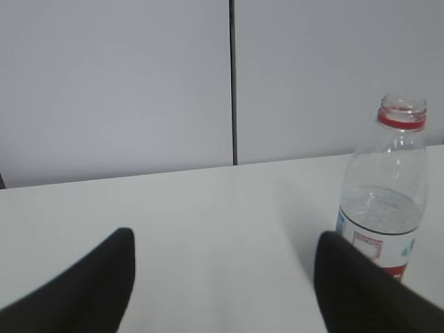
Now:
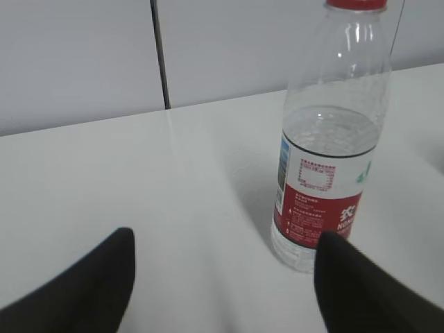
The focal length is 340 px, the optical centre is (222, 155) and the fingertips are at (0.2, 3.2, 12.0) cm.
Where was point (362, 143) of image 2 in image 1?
[406, 224]
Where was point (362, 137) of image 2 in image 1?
[406, 219]
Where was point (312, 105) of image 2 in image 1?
[366, 185]
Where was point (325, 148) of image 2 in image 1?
[374, 224]
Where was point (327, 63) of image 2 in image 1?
[379, 158]
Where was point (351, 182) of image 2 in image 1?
[397, 254]
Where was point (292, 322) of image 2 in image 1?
out of view
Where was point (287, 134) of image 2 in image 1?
[343, 209]
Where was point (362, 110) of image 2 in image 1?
[408, 194]
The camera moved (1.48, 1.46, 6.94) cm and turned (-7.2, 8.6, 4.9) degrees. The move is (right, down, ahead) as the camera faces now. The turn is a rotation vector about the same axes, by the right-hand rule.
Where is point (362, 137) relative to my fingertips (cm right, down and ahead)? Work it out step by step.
Same point in image 1: (406, 219)
Lens distortion: small
With the camera's turn undone = (406, 219) rotated by (7.2, -8.6, -4.9) degrees = (345, 160)
Parallax in y = 160 - 137 = 23 px
Pixels from centre = 160 - 155 = 5 px
Depth = (focal length · move down - pixels from centre · move ahead) / parallax = (340 · 1.46 - 5 · 6.94) / 23 = (496.4 - 34.7) / 23 = 461.7 / 23 = 20.1 cm
Right of the camera = (x - centre x) · depth / focal length = (362 - 222) · 20.1 / 340 = 8.3 cm
Down from the camera = (y - centre y) · depth / focal length = (137 - 155) · 20.1 / 340 = -1.1 cm
Offset = (right, down, depth) - fingertips = (8.3, -1.1, 20.1) - (0.2, 3.2, 12.0) = (8.1, -4.3, 8.1) cm
Is that point where the fingertips would close? no
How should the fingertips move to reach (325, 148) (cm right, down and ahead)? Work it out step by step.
Same point in image 1: (374, 224)
Lens distortion: small
With the camera's turn undone = (374, 224) rotated by (7.2, -8.6, -4.9) degrees = (318, 168)
Parallax in y = 168 - 148 = 20 px
Pixels from centre = 168 - 155 = 13 px
Depth = (focal length · move down - pixels from centre · move ahead) / parallax = (340 · 1.46 - 13 · 6.94) / 20 = (496.4 - 90.22) / 20 = 406.18 / 20 = 20.3 cm
Right of the camera = (x - centre x) · depth / focal length = (325 - 222) · 20.3 / 340 = 6.1 cm
Down from the camera = (y - centre y) · depth / focal length = (148 - 155) · 20.3 / 340 = -0.4 cm
Offset = (right, down, depth) - fingertips = (6.1, -0.4, 20.3) - (0.2, 3.2, 12.0) = (5.9, -3.6, 8.3) cm
Is that point where the fingertips would close? no
